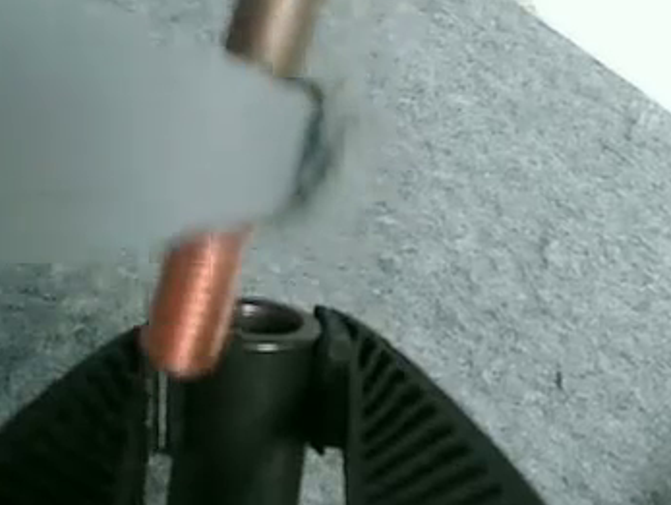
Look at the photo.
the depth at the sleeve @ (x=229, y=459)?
11.6 centimeters.
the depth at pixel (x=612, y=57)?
43.5 centimeters.
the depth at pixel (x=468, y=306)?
27.9 centimeters.
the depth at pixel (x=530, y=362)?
27.4 centimeters.
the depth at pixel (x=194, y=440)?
11.7 centimeters.
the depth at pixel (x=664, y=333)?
31.0 centimeters.
